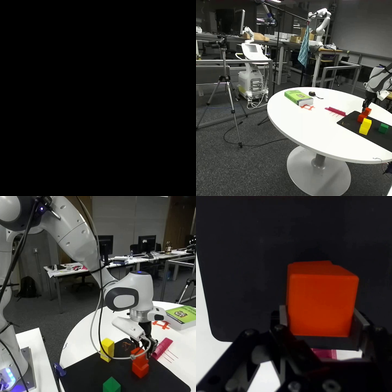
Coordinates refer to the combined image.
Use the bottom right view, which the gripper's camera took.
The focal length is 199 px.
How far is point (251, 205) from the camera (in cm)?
25.7
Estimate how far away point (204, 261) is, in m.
0.295
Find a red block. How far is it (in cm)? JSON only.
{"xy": [323, 305], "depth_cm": 15.5}
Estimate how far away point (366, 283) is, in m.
0.280
